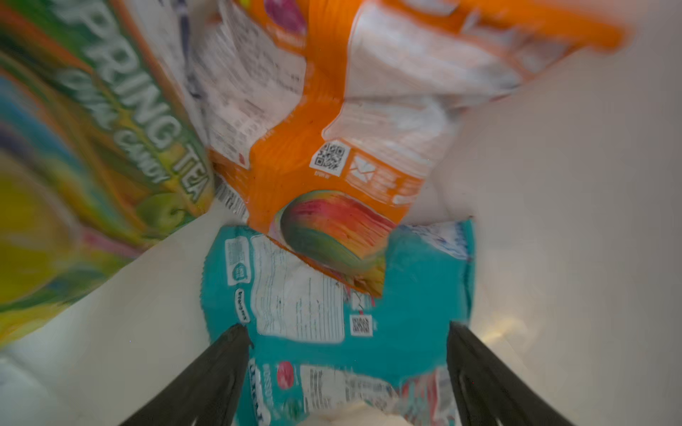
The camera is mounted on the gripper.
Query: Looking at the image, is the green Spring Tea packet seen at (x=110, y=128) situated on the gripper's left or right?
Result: Relative to my fingers, the green Spring Tea packet seen at (x=110, y=128) is on my left.
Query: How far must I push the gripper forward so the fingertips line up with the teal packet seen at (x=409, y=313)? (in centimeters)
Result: In the pointing direction, the distance still to close between the jaws and the teal packet seen at (x=409, y=313) is 2.8 cm.
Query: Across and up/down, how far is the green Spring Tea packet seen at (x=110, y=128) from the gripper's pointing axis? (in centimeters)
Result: In the end effector's frame, pointing the fingers straight at the green Spring Tea packet seen at (x=110, y=128) calls for a shift of 7.1 cm left and 7.4 cm up.
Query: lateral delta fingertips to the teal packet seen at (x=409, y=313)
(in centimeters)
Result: The left-right offset of the teal packet seen at (x=409, y=313) with respect to the end effector is 3.5 cm right.
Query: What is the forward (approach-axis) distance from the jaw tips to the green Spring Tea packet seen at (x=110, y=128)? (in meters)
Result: Moving straight along its axis, the tool tip reaches the level of the green Spring Tea packet seen at (x=110, y=128) after 0.012 m.
